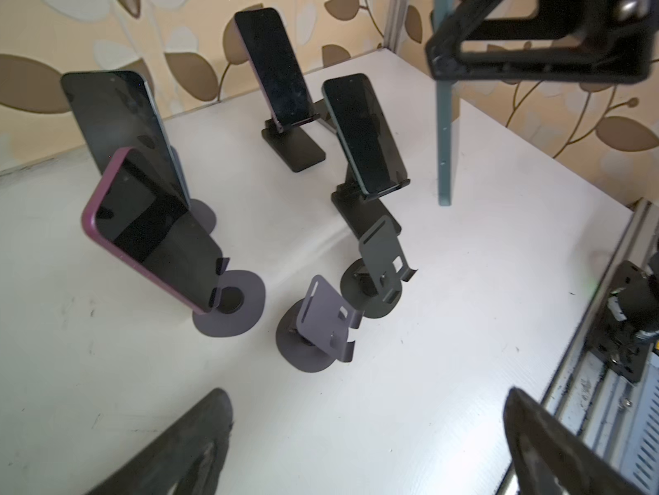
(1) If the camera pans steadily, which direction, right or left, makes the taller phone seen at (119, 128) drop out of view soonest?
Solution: right
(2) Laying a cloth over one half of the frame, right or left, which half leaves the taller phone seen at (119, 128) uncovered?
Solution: right
